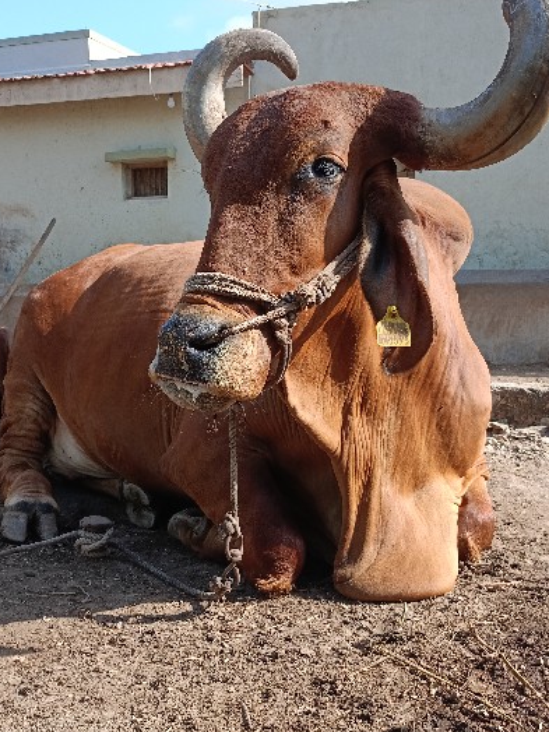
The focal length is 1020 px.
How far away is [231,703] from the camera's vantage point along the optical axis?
8.78ft

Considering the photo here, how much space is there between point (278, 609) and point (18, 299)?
947 cm

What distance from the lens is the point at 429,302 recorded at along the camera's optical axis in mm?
3075

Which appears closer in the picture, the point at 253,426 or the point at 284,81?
the point at 253,426

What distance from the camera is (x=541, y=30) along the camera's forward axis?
2.76 meters

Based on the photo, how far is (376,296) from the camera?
3.07 metres

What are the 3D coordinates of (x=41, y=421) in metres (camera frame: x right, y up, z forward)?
(-1.14, -0.27, 5.10)

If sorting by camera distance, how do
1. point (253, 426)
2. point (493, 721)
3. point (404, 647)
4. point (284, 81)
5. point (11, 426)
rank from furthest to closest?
point (284, 81) → point (11, 426) → point (253, 426) → point (404, 647) → point (493, 721)

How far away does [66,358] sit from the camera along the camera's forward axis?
485 centimetres

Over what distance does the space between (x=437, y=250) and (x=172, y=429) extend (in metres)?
1.28

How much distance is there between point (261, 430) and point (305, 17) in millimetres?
9001

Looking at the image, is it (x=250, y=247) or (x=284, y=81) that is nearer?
(x=250, y=247)

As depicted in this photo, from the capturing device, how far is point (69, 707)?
105 inches

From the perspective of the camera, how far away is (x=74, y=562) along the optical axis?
156 inches

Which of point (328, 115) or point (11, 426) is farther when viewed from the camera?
point (11, 426)

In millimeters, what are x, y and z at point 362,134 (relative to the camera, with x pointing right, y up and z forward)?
(257, 675, 2981)

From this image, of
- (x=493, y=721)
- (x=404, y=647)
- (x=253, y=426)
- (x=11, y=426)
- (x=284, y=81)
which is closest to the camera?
(x=493, y=721)

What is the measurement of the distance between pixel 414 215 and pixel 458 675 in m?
1.36

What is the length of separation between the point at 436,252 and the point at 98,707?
1938 mm

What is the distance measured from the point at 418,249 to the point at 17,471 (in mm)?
2557

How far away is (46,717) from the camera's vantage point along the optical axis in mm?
2632

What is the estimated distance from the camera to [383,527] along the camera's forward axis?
10.9 feet

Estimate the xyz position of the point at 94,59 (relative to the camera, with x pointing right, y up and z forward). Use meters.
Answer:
(-3.09, 5.28, 17.82)
